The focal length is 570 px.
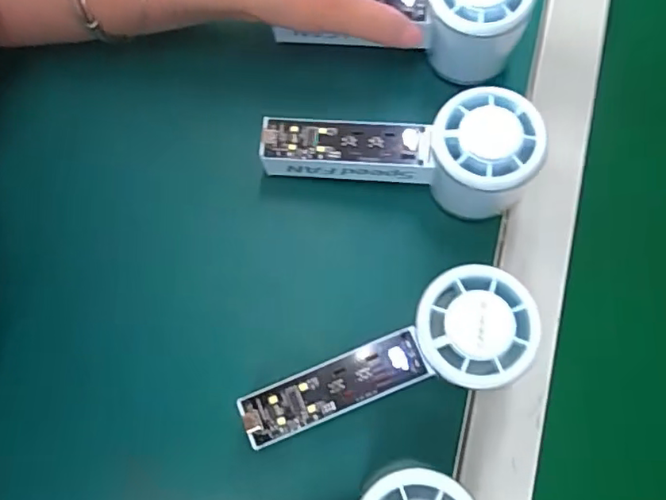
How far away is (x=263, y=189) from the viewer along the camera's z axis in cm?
35.8

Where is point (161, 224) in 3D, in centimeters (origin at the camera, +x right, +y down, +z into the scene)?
(-11.0, -1.6, 36.3)

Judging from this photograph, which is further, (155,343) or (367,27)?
(155,343)

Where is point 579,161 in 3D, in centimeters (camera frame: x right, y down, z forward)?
(15.6, -5.6, 36.2)

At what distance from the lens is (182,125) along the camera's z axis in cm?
36.6

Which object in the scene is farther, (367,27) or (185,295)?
(185,295)

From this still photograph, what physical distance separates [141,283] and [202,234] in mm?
50

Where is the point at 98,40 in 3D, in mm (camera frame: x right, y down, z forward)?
(-148, -132, 355)

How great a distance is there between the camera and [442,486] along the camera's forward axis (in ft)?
0.82

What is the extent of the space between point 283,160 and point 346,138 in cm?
3.8

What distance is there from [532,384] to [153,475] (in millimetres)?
231

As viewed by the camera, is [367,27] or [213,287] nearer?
[367,27]

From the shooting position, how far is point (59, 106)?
35.2cm

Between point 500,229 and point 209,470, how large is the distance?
0.759 feet

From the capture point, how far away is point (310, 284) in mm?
369

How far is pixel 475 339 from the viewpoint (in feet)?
0.87

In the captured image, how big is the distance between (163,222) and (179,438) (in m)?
0.14

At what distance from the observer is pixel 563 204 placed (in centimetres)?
36.1

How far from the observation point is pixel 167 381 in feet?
1.19

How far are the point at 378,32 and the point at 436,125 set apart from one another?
0.07m

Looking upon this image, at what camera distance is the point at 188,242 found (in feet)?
1.20
